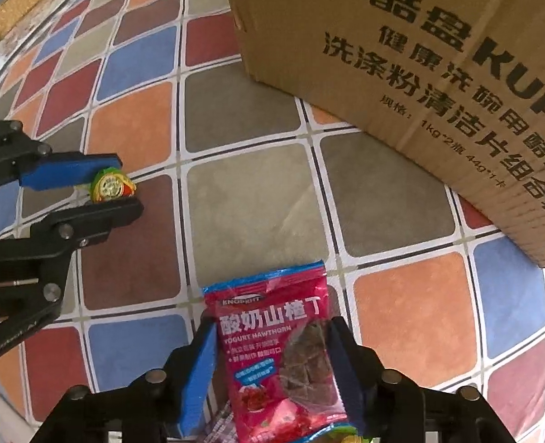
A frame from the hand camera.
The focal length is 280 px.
How far into the scene is point (438,360), counting from the camera?

I'd say 0.113m.

Find the distance between point (136,73) and the camera.

The camera is 0.177m from point (136,73).

Please tell me the depth of point (179,31) as seen from the camera.

It's about 0.187m away.

depth of point (109,46)

Estimated at 0.194m.

how far away is point (387,372) from the camera in this shot

Looks like 0.069m.

